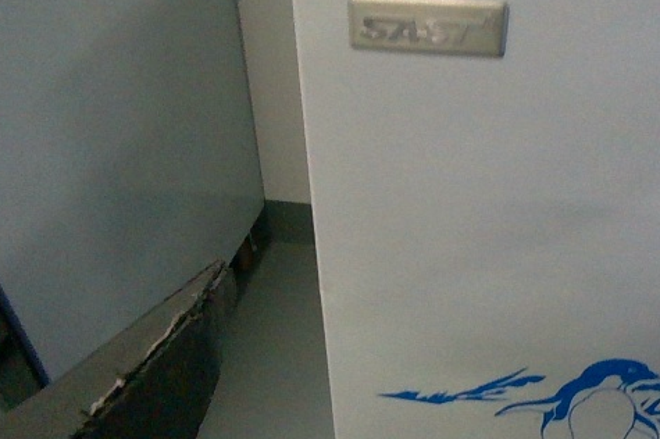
The forward offset of the penguin graphic at 595,424 from the gripper's fingertips along the approach axis is 16 cm.
With respect to the gripper tips, the lateral displacement of the penguin graphic at 595,424 is 12 cm to the right.
Pointing the TCP at the penguin graphic at 595,424 means moving it in the image down.
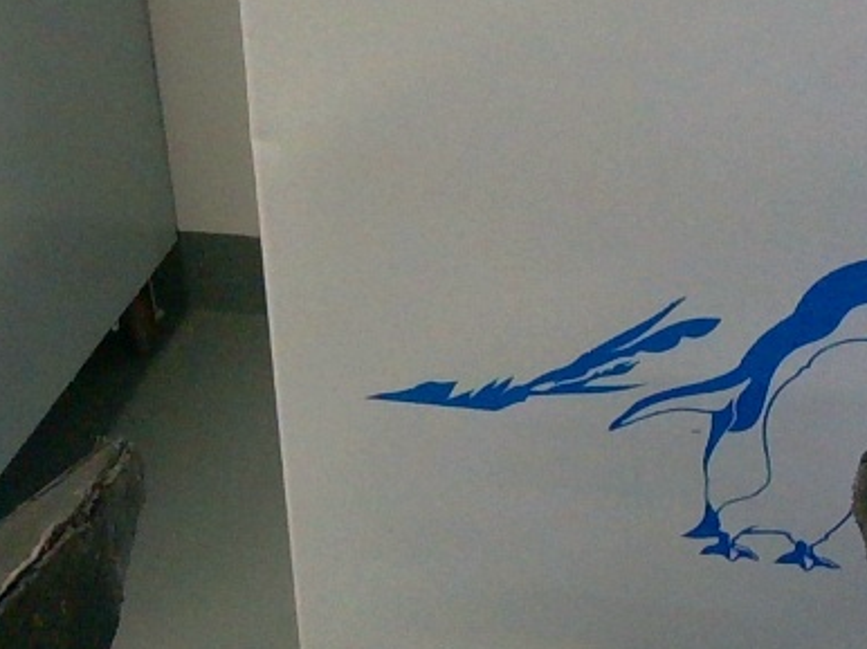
The forward offset of the penguin at 825,412 from the gripper's fingertips along the approach axis is 16 cm.
With respect to the gripper tips, the lateral displacement of the penguin at 825,412 is 13 cm to the right.
